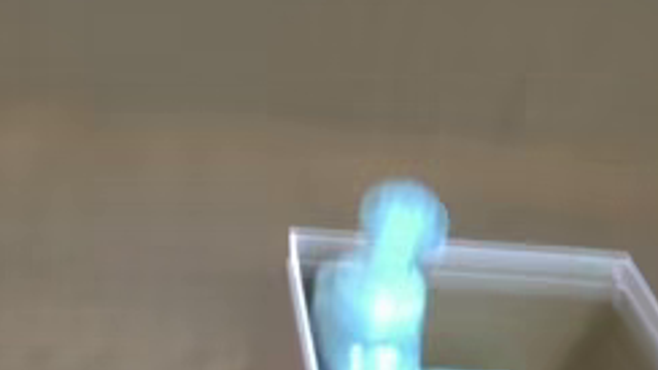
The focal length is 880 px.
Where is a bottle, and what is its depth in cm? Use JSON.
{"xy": [370, 290], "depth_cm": 36.0}
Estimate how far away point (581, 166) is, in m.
0.730
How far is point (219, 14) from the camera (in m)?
0.623
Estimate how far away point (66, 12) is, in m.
0.605
